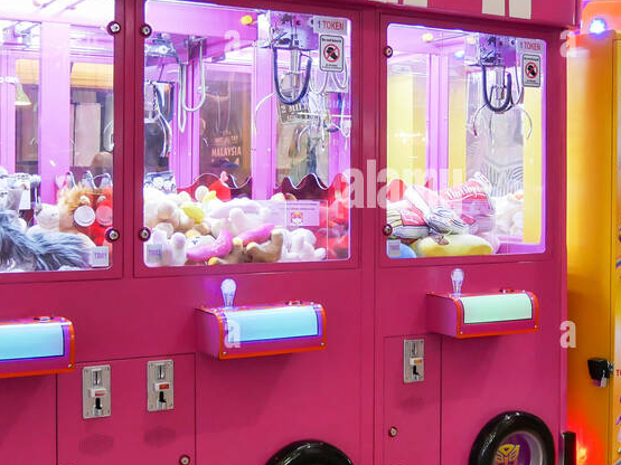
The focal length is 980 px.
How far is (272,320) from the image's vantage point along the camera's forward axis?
3.20m

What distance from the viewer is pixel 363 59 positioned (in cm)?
350

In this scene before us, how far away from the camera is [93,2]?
123 inches

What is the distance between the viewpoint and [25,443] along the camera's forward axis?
9.88 feet

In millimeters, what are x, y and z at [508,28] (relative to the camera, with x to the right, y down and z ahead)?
(770, -793, 3778)

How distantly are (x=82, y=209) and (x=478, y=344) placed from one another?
1.56 meters

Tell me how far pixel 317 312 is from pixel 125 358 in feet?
2.07

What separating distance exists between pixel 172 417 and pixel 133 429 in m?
0.13

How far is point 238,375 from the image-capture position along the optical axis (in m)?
3.32

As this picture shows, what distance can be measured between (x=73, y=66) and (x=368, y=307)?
4.21 ft

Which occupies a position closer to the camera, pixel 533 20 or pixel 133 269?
pixel 133 269

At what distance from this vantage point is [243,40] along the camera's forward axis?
134 inches

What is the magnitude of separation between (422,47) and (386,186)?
1.93 feet

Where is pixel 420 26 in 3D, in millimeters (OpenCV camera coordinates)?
(411, -770, 3660)

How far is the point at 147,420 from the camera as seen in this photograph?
3176 millimetres

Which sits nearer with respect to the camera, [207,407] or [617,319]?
[207,407]

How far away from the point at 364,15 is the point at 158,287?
1.20 m

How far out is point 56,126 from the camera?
123 inches

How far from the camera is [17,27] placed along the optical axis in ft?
10.1

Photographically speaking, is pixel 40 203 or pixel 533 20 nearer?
pixel 40 203

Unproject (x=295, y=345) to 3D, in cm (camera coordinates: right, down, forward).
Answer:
(-4, 37, 325)
